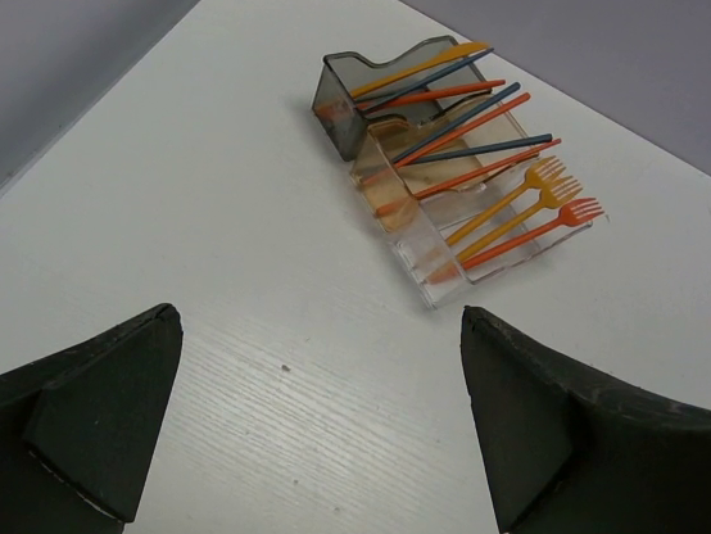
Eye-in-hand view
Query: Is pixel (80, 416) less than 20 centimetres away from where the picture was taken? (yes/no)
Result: yes
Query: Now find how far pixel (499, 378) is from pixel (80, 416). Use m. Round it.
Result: I'd say 0.09 metres.
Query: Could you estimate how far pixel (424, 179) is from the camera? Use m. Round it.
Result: Somewhere near 0.49 metres.
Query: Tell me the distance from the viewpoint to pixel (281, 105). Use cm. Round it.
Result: Around 49 centimetres.
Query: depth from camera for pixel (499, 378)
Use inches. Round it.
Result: Looks like 4 inches.
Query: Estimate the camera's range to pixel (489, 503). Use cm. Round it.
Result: Pixel (489, 503) sits about 38 centimetres away.
